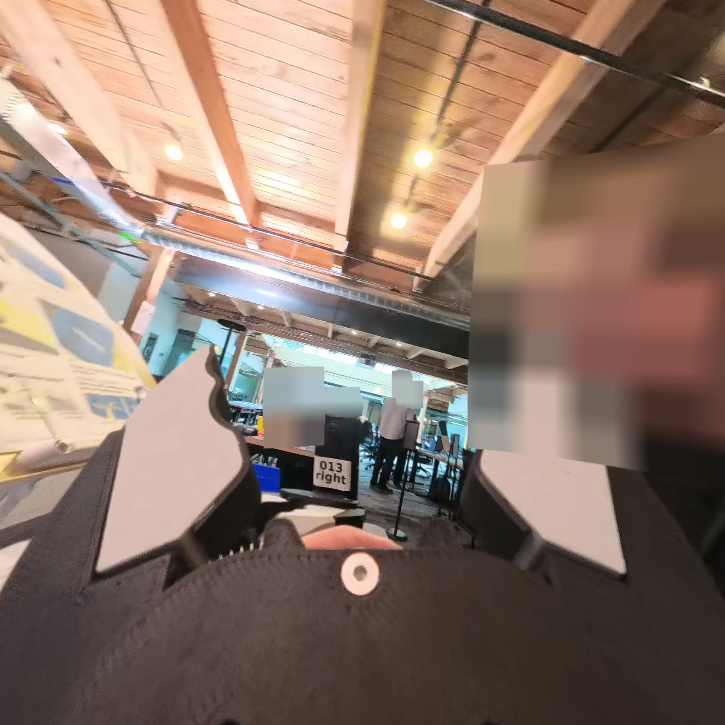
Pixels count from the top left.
Please tell me the depth of point (406, 164) as seen from the camera. Give it in meters. Leave out the unit. Answer: 2.89
Given point (81, 84) and point (43, 633), return the one closer to the camera. Answer: point (43, 633)
How far apart are point (57, 232) and point (236, 157) in real space, point to point, in meters? Leave out the unit. Answer: 4.04
Not the pixel distance, the real one: how far is point (509, 143) from point (56, 50), in meters? Leave out the unit. Answer: 3.64
How far into the scene is point (56, 50), counting from the camera, in meters? Leave out the unit. Answer: 2.41
which of point (236, 157) and point (57, 232) does the camera see from farther away Answer: point (57, 232)
